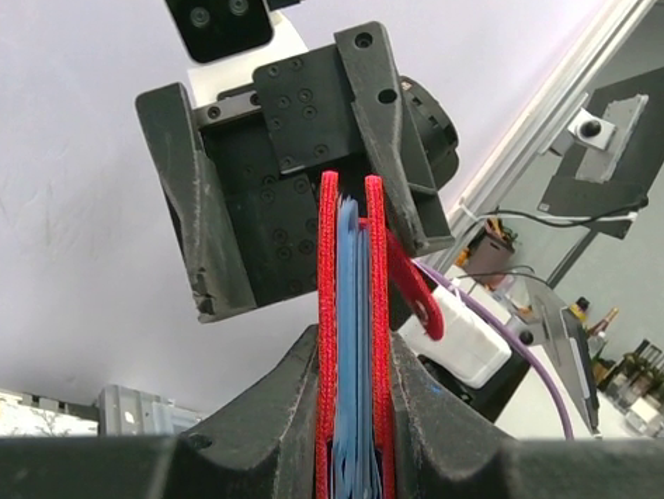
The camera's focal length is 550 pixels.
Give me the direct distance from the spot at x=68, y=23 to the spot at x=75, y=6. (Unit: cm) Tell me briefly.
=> The actual distance between the spot at x=68, y=23 and the spot at x=75, y=6 is close to 1.6cm.
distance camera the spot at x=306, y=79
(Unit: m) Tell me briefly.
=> From the viewpoint of this photo, the spot at x=306, y=79 is 0.244m away.
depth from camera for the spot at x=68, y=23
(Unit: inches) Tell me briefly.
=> Along the camera's viewing axis, the spot at x=68, y=23 is 19.5in out.
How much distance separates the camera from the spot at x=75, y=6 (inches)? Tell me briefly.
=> Seen from the camera, the spot at x=75, y=6 lies at a depth of 19.3in.
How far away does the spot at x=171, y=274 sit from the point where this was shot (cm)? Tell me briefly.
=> The distance between the lens and the spot at x=171, y=274 is 66.7cm.
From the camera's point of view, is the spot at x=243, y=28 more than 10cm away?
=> Yes
